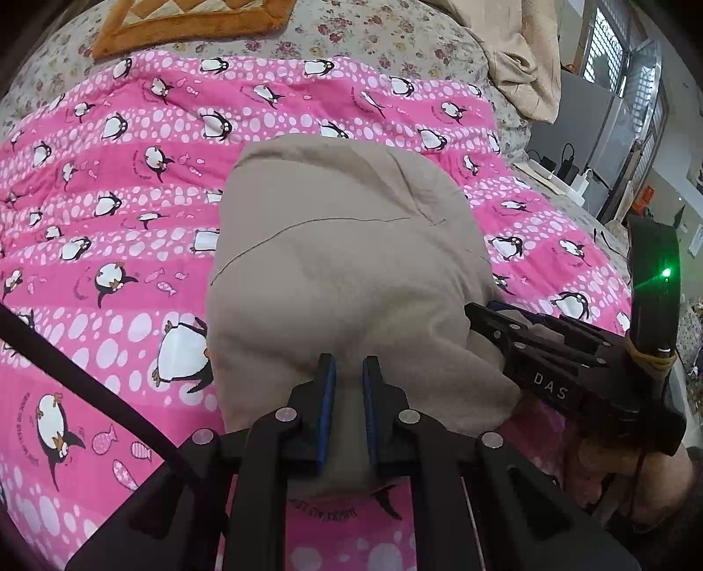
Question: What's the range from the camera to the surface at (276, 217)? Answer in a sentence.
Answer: From the viewpoint of this photo, the surface at (276, 217) is 5.9 inches away.

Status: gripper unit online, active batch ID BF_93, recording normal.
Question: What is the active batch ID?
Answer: The active batch ID is BF_93.

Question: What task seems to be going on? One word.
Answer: Folding

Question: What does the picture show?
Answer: A gripper is positioned over a beige piece of fabric lying on a pink penguin-print cloth, with a hand holding another black gripper device at the right.

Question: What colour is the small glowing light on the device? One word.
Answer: Green

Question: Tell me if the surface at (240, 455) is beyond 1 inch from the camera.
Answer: yes

